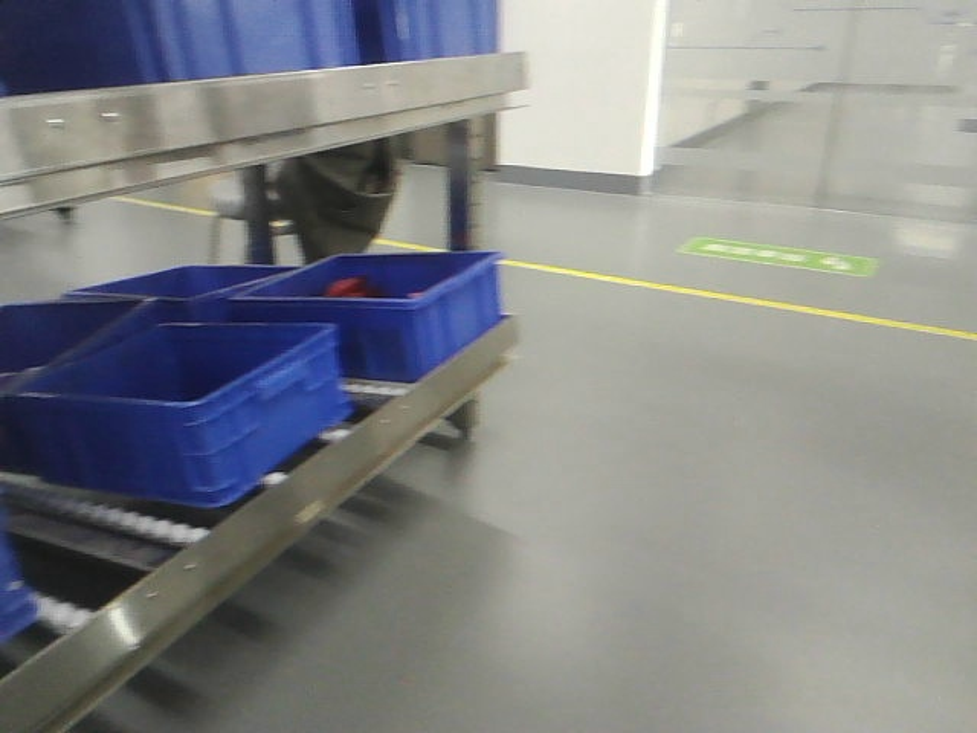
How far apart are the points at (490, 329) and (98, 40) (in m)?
0.850
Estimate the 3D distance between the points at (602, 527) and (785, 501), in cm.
41.6
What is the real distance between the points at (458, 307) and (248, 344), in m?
0.396
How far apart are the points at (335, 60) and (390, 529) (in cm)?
92.6
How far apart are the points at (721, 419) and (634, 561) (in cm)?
63.4
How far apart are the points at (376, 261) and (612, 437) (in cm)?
73.4
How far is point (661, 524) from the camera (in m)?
1.554
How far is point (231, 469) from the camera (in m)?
1.063
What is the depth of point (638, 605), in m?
1.343
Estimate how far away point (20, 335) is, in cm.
164.5
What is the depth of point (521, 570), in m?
1.435
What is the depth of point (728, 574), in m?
1.422
